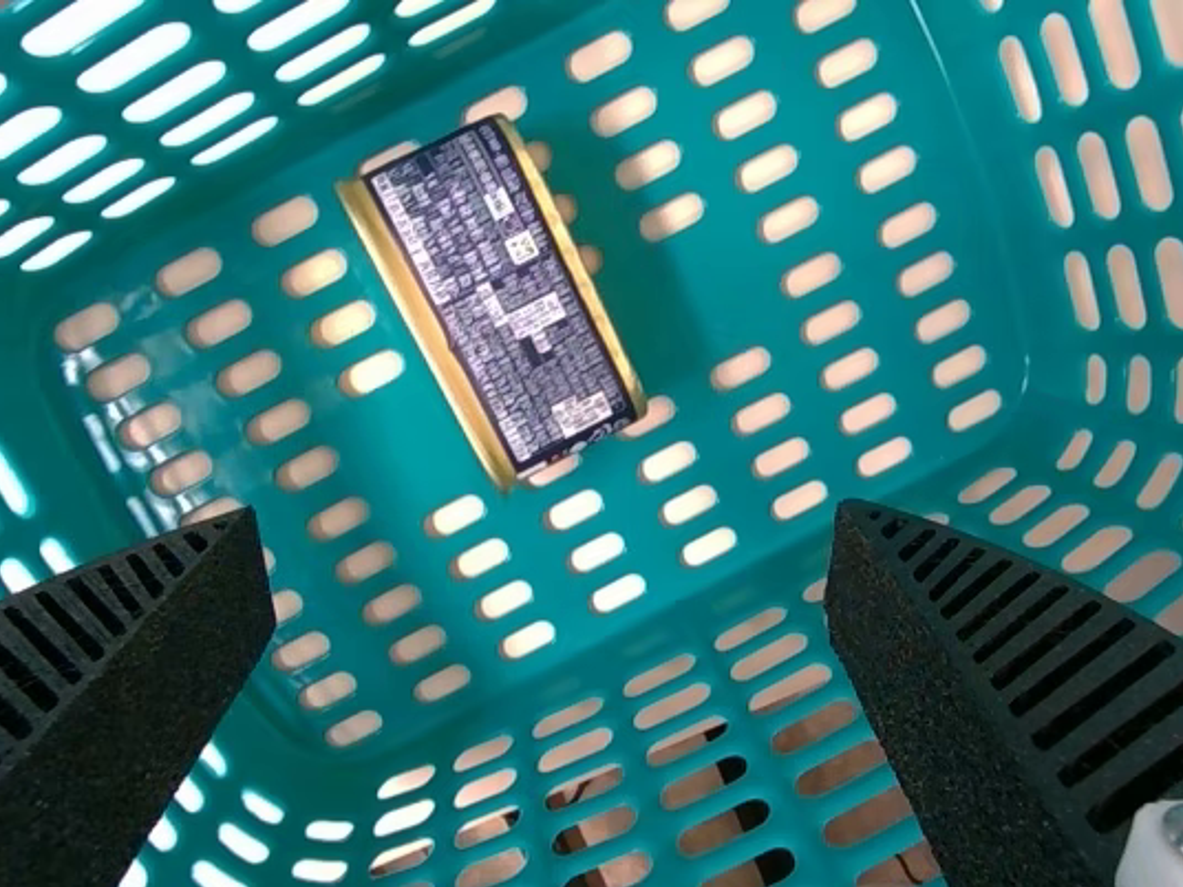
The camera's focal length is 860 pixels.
the can located at (506, 296) estimated length ... 9 centimeters.
object width the can located at (506, 296) ... 5 centimeters.
